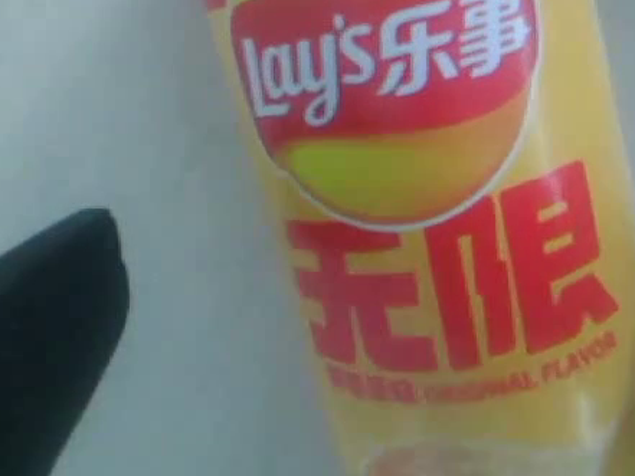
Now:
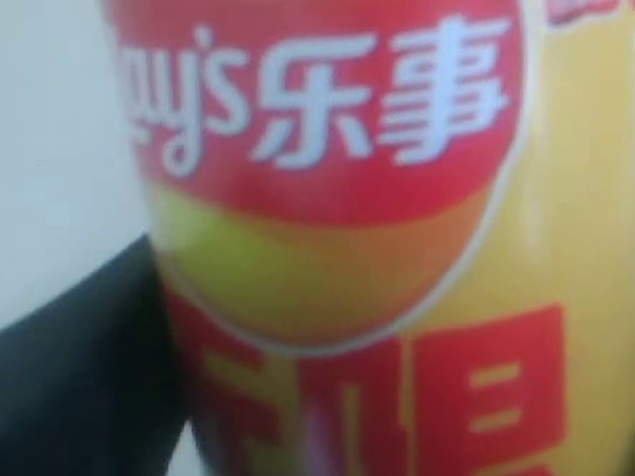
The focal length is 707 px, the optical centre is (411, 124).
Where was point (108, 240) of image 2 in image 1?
hidden
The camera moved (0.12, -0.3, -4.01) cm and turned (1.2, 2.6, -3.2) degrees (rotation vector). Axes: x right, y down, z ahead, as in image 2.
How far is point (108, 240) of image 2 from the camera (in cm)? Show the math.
Match in image 1: hidden, so can't triangulate
Estimated depth ≈ 19.6 cm
